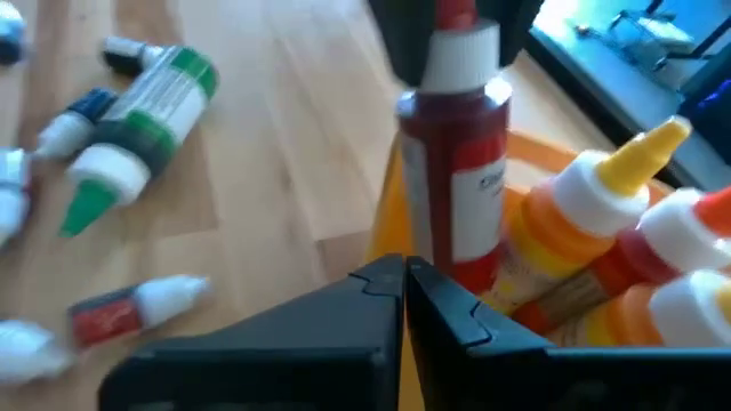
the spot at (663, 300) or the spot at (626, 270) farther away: The spot at (626, 270)
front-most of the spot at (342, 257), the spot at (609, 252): The spot at (609, 252)
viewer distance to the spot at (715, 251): 0.115m
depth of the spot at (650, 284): 0.127m
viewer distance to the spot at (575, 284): 0.148m
